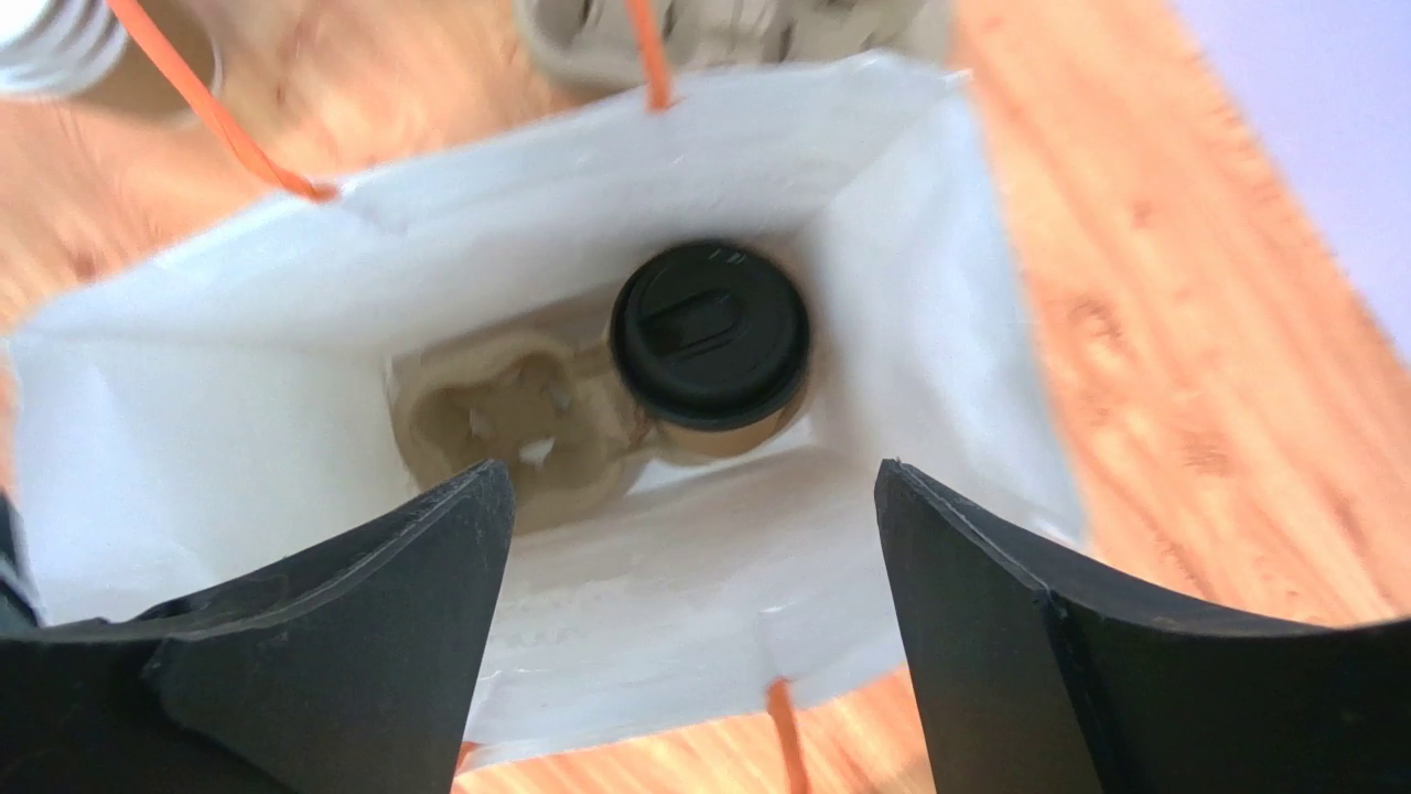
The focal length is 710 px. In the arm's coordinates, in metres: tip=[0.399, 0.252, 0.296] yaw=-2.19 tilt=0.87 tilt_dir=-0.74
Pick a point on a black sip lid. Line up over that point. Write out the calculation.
Black sip lid: pixel (708, 334)
Where the gripper would land: (638, 417)
Error right in the picture ~ 0.026 m
Error up in the picture ~ 0.039 m
Picture right, in the arm's axes = (cos(yaw), sin(yaw)) = (cos(-2.19), sin(-2.19)) = (-0.580, -0.814)
Picture up, in the arm's axes = (-sin(yaw), cos(yaw)) = (0.814, -0.580)
Move = error right * picture right + error up * picture up = 0.026 * (-0.580, -0.814) + 0.039 * (0.814, -0.580) = (0.017, -0.044) m
New position = tip + move = (0.399, 0.252) + (0.017, -0.044) = (0.416, 0.208) m
Length of the move = sqrt(0.017**2 + (-0.044)**2) = 0.047 m
Lined up already (within 0.02 m)? 0.047 >= 0.02, so no
